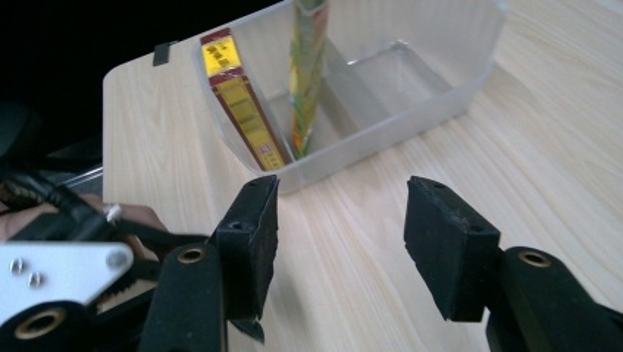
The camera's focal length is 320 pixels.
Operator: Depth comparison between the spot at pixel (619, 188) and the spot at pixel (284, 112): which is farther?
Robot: The spot at pixel (284, 112)
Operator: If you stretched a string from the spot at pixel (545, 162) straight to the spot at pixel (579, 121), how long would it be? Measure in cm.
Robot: 5.7cm
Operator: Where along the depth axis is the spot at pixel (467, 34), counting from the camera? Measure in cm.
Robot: 28.4cm
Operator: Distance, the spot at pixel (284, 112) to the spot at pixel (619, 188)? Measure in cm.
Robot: 29.7cm
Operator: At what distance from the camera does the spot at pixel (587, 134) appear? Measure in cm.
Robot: 27.4cm
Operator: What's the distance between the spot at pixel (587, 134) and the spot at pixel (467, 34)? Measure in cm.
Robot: 13.4cm
